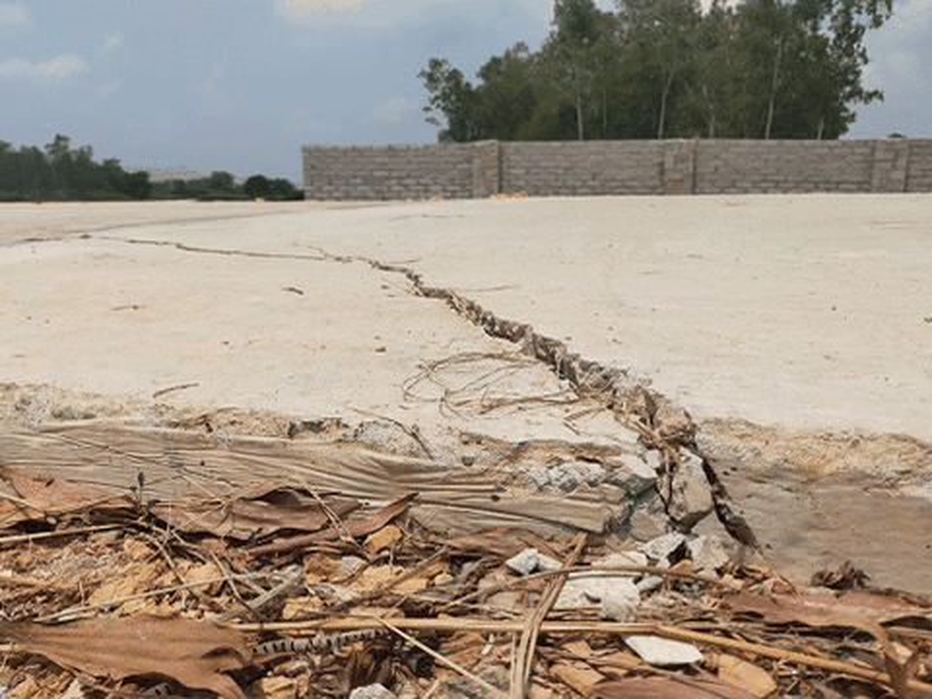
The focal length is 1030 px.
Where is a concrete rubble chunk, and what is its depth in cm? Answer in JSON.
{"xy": [600, 595], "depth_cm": 75.1}
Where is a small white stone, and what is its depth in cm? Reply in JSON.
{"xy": [663, 651], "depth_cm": 70.0}
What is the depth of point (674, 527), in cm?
81.3
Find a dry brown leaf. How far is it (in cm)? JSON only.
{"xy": [253, 515], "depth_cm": 85.4}
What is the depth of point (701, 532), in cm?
81.2
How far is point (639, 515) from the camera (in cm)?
80.9
